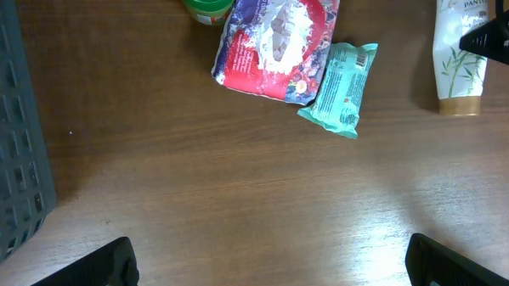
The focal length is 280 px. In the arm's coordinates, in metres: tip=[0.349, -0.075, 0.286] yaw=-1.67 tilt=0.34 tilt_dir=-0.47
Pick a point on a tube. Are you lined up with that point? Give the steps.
Tube: pixel (461, 14)
Spot straight below the gripper: (245, 148)
Offset right in the image ≈ 0.279 m
Offset up in the image ≈ 0.181 m
Image right, in the arm's axes = (cos(yaw), sin(yaw)) = (cos(-1.67), sin(-1.67)) = (-0.099, -0.995)
Image up, in the arm's axes = (-sin(yaw), cos(yaw)) = (0.995, -0.099)
Move = offset right × image right + offset up × image up = 0.279 × (-0.099, -0.995) + 0.181 × (0.995, -0.099) = (0.152, -0.296) m
Goal = tip + move = (0.349, -0.075) + (0.152, -0.296) = (0.501, -0.371) m
Distance to move = √(0.152² + (-0.296)²) = 0.333 m
Lined up (within 0.02 m)? 0.333 ≥ 0.02, so no
